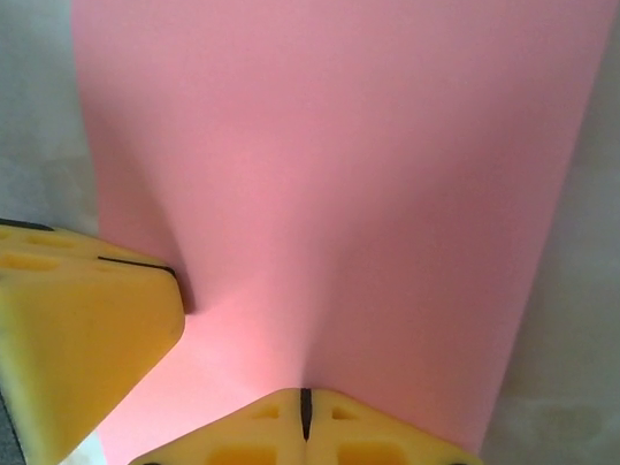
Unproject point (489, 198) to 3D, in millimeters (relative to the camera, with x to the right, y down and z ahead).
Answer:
(26, -5, 66)

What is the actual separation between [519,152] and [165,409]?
106 mm

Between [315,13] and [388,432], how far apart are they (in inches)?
2.63

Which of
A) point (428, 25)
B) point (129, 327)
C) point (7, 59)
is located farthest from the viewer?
point (7, 59)

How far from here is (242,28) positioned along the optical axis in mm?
77

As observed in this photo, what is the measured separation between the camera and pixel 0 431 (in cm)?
7.2

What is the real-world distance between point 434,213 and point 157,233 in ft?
0.204

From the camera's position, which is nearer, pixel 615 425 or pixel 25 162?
pixel 615 425

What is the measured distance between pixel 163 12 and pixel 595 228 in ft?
0.263

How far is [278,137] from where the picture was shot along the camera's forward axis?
0.262ft

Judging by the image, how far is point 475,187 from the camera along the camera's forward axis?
6.7cm

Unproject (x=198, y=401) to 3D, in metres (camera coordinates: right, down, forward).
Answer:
(-0.028, 0.042, 0.112)

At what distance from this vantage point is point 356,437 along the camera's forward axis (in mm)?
70

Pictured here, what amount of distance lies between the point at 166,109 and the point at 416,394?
72 mm

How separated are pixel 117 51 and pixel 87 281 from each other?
0.047m

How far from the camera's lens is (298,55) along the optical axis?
74 mm

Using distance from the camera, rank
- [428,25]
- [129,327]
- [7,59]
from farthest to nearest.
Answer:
[7,59] > [129,327] > [428,25]

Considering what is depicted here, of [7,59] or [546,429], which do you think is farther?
[7,59]

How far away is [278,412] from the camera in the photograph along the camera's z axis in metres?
0.080

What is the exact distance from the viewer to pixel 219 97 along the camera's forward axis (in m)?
0.083

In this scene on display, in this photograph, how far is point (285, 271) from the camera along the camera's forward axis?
0.087 metres

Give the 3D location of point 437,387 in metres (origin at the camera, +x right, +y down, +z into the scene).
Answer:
(0.022, 0.027, 0.079)
